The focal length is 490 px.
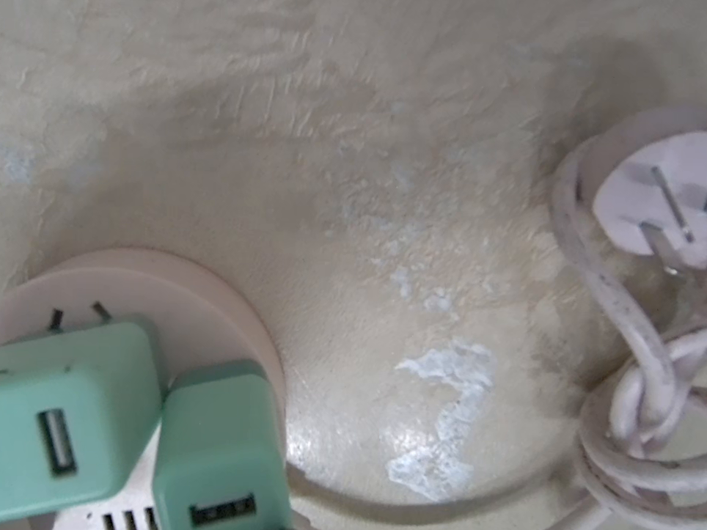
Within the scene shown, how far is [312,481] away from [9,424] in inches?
4.57

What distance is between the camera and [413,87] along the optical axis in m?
0.157

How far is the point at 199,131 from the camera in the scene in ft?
0.488

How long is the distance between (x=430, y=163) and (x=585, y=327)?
0.076m

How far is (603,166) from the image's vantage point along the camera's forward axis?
0.148 metres

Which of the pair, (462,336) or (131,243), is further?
(462,336)

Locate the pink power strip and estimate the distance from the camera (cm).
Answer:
(113, 273), 12.6 cm

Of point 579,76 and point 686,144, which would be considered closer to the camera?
point 686,144

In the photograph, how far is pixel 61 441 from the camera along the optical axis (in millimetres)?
84

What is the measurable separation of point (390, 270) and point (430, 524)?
93 millimetres

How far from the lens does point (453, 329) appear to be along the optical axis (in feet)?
0.569

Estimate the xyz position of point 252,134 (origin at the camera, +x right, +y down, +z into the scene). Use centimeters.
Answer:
(-3.2, -3.7, 15.2)

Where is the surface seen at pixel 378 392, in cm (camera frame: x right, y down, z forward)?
(0.7, 4.2, 17.3)

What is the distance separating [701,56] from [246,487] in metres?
0.177

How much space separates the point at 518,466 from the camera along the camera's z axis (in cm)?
18.8

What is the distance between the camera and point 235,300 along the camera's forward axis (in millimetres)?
153

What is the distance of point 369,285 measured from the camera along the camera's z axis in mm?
166
